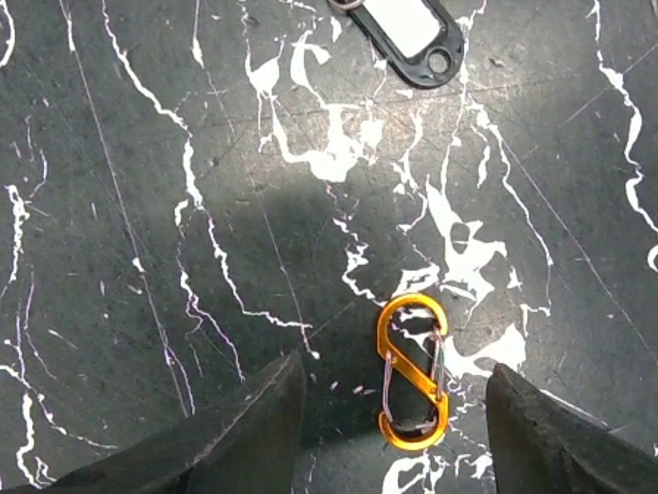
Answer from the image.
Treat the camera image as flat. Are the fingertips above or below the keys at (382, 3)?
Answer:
below
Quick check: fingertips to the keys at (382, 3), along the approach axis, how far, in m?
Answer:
0.087 meters
